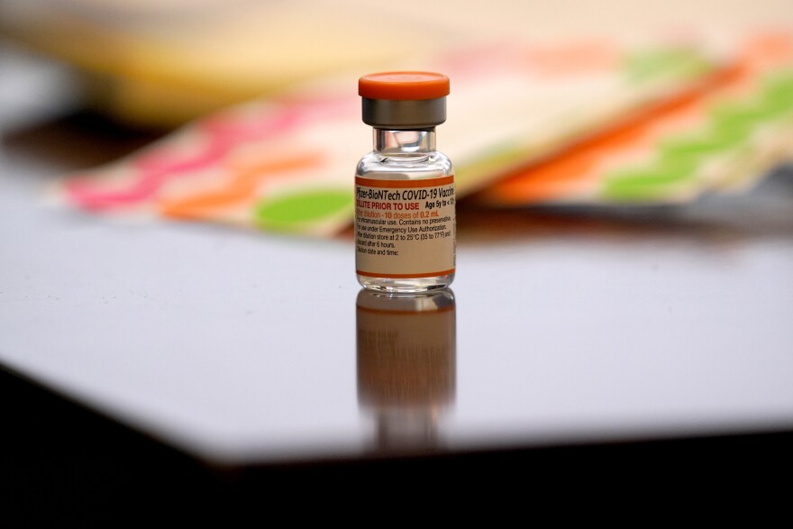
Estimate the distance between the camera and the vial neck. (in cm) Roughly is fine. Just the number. 29
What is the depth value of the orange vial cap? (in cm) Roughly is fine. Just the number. 28
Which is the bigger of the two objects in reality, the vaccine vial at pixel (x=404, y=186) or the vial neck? vaccine vial
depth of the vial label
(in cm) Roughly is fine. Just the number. 29
